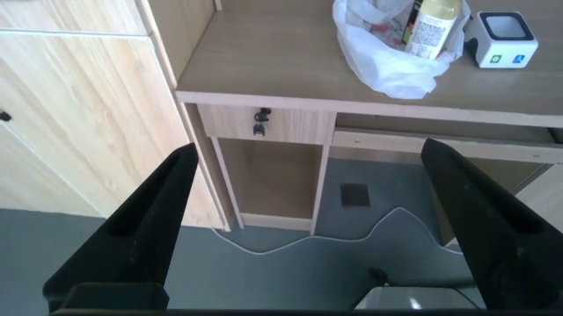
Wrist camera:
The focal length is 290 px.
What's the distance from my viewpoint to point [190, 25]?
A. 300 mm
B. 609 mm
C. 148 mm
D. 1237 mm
B
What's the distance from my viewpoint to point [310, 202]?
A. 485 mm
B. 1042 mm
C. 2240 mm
B
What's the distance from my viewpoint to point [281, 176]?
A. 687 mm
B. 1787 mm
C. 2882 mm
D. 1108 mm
D
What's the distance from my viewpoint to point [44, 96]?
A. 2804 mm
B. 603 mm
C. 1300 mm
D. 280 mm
B
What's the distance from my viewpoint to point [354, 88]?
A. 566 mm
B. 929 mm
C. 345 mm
A
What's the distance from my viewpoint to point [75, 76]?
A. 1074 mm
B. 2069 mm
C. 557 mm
C
